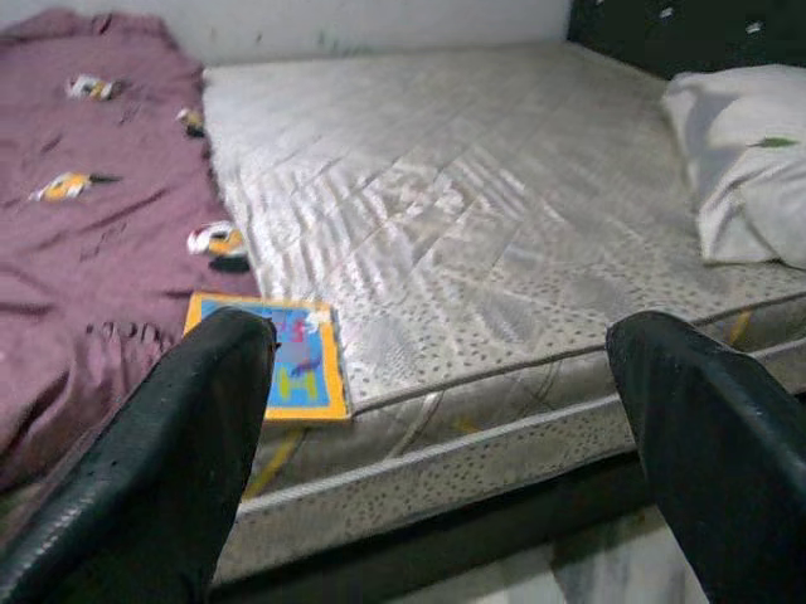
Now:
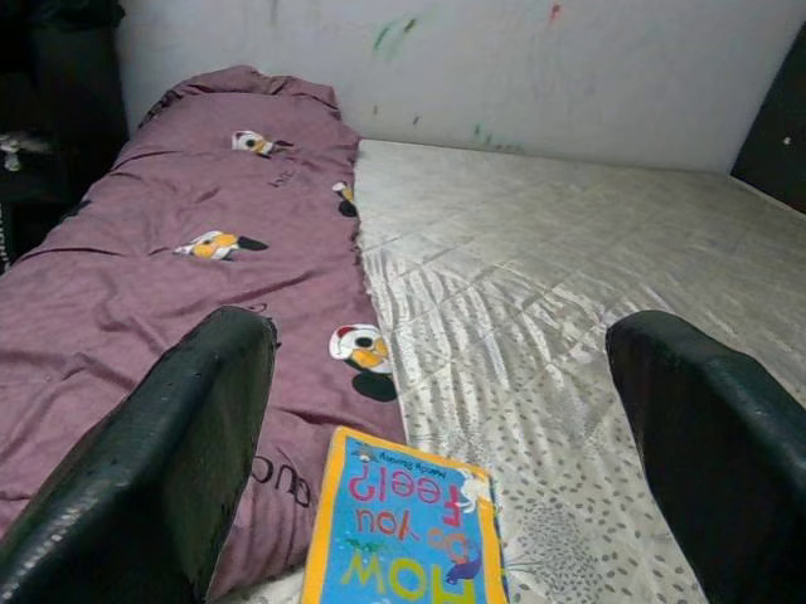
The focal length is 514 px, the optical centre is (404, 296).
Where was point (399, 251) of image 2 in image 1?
[252, 160]
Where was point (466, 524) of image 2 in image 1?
[309, 339]
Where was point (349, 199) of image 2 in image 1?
[197, 123]
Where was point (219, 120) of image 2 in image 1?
[47, 69]
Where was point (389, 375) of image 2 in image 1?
[244, 256]
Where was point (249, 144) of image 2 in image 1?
[87, 89]
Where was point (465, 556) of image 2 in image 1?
[307, 359]
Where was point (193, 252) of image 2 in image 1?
[45, 196]
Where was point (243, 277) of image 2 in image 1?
[99, 206]
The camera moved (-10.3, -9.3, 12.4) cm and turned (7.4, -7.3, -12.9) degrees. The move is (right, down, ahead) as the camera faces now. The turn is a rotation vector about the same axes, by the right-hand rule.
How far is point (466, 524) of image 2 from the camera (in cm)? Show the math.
Same point in image 1: (309, 339)
Lens distortion: small
Without the rotation = (309, 339) rotated by (-7.4, 7.3, 12.9) degrees = (359, 390)
Disparity in y = 390 - 524 = -134 px
Pixels from centre = 390 - 296 = 94 px
Depth = (focal length × move down - pixels from centre × move ahead) / disparity = (514 × (-9.3) - 94 × 12.4) / (-134) = (-4780.2 - 1165.6) / (-134) = -5945.8 / (-134) = 44.4 cm
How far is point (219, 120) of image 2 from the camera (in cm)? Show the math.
Same point in image 1: (47, 69)
Lens distortion: small
Without the rotation = (47, 69) rotated by (-7.4, 7.3, 12.9) degrees = (196, 99)
Disparity in x = 196 - 219 = -23 px
Pixels from centre = 196 - 404 = -208 px
Depth = (focal length × move right - pixels from centre × move ahead) / disparity = (514 × (-10.3) - (-208) × 12.4) / (-23) = (-5294.2 - (-2579.2)) / (-23) = -2715 / (-23) = 118.0 cm
